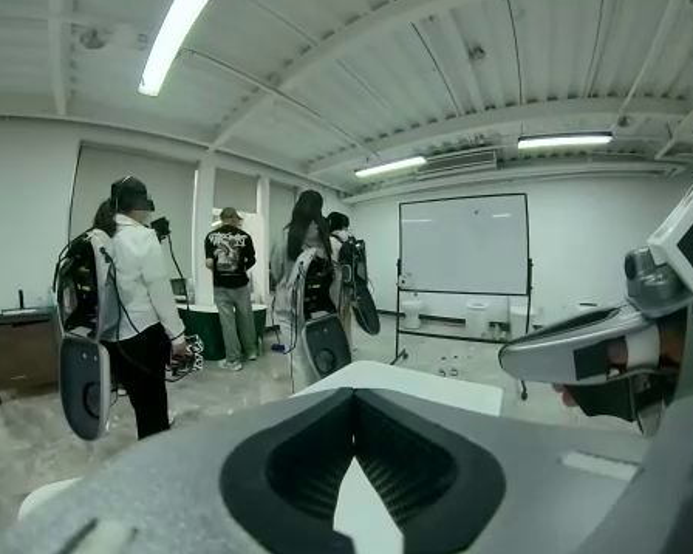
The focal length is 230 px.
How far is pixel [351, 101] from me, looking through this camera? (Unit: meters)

2.13 m

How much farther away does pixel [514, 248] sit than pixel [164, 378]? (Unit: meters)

0.79 m

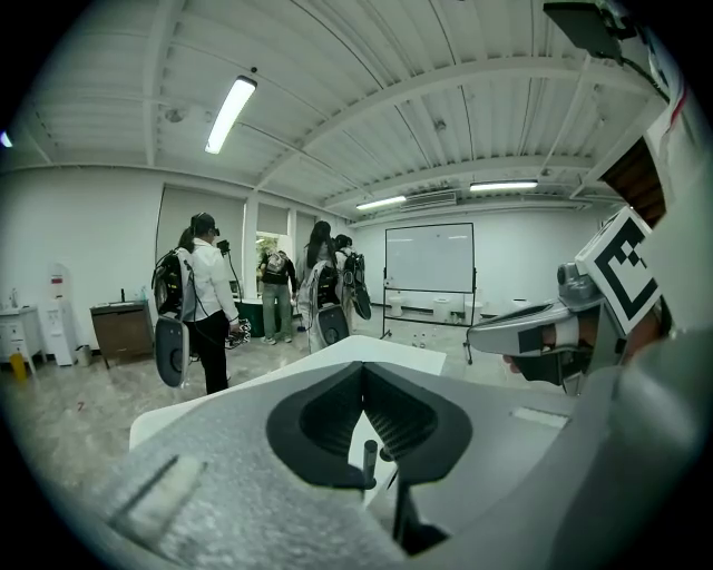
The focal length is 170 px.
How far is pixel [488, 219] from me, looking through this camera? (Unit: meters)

3.02 m

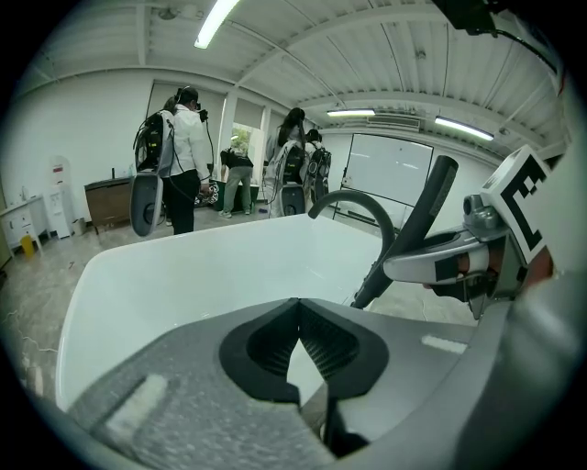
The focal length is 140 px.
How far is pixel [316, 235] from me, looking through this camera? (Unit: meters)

1.12 m

